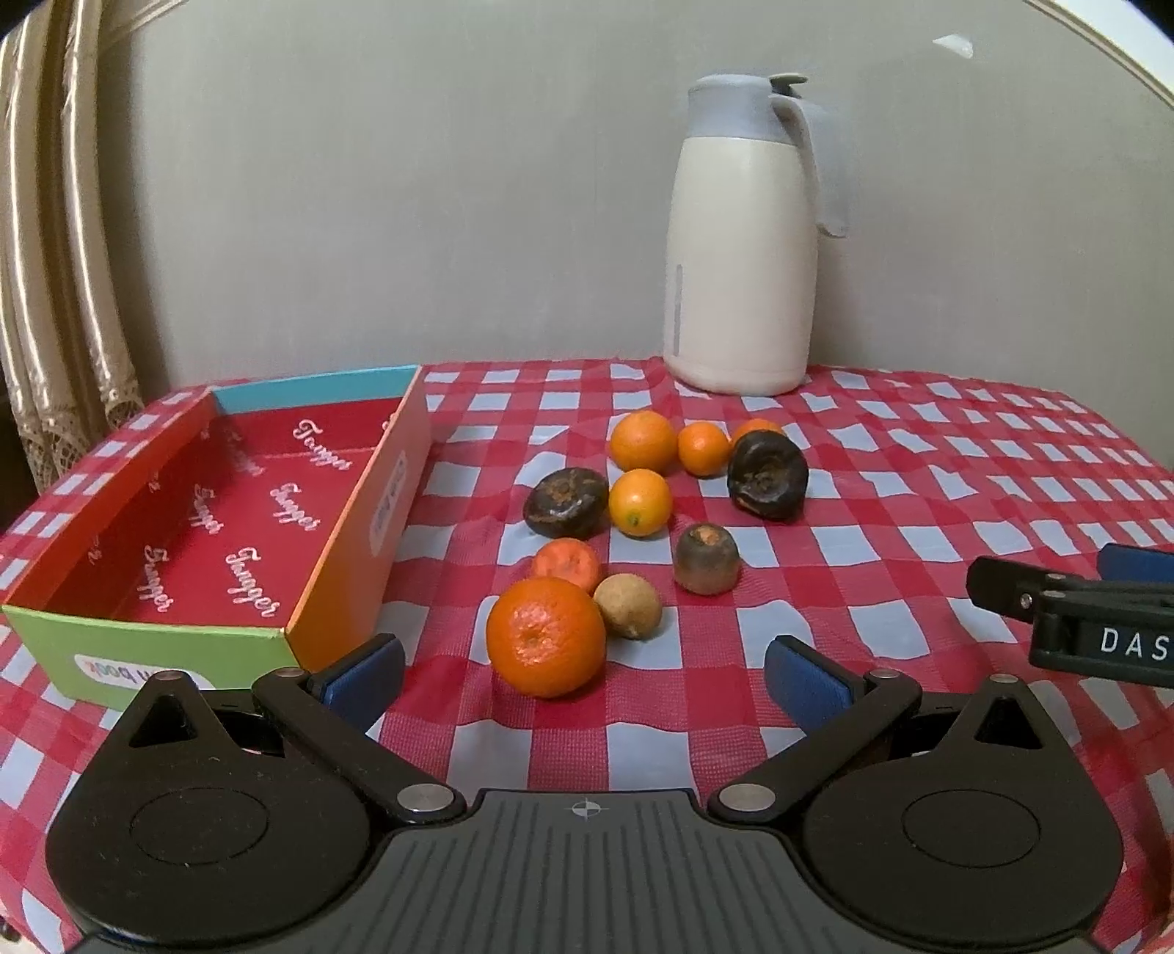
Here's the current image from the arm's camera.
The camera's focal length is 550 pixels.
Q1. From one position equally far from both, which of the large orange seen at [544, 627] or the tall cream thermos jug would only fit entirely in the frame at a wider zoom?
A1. The tall cream thermos jug

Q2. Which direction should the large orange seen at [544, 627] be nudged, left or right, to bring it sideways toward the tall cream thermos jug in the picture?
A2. Right

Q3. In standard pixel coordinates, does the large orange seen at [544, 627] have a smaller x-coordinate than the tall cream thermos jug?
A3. Yes

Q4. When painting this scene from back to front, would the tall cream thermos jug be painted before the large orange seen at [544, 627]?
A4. Yes

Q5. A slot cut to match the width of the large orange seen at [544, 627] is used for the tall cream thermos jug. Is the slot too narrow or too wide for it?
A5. Too narrow

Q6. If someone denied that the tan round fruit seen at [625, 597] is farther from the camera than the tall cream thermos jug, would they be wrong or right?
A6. Right

